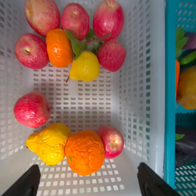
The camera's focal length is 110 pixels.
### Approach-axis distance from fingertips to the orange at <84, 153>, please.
5.5 cm.

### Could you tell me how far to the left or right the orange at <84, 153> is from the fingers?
0.2 cm to the left.

